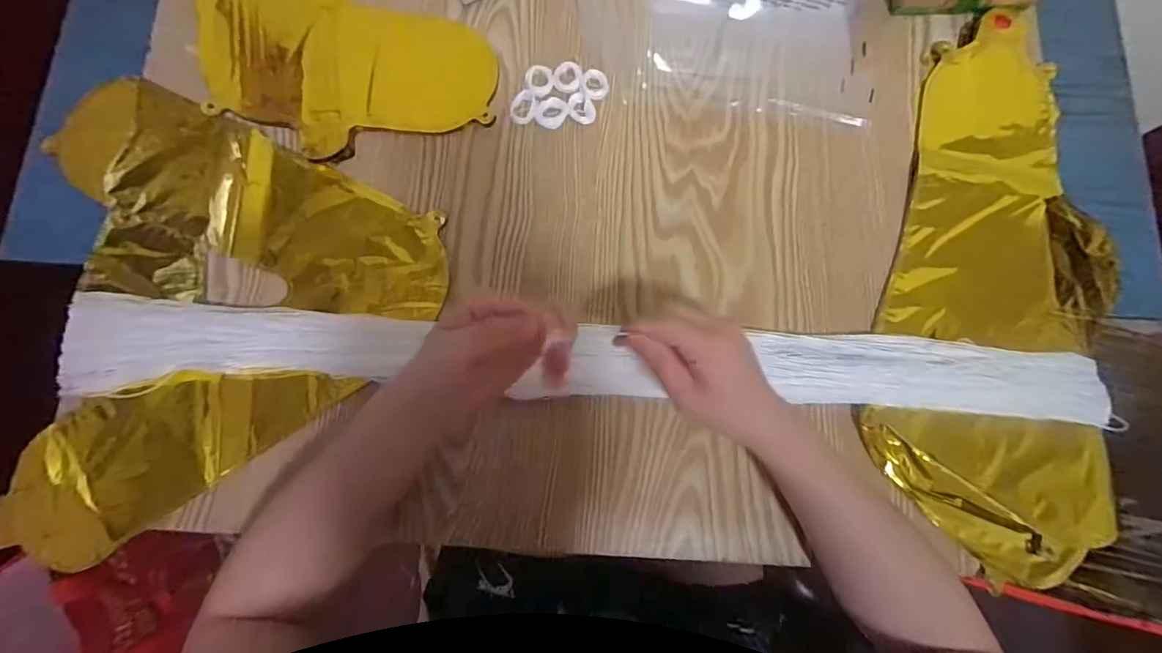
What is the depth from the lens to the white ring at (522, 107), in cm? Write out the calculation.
Edges: (524, 89), (524, 125)
Real size across the view ≈ 3.1 cm
Size in pixels = 125 - 89 = 36 px
Focal length ≈ 520 px
Depth = focal length * real size / size in pixels = 520 * 3.1 / 36 = 44.8 cm
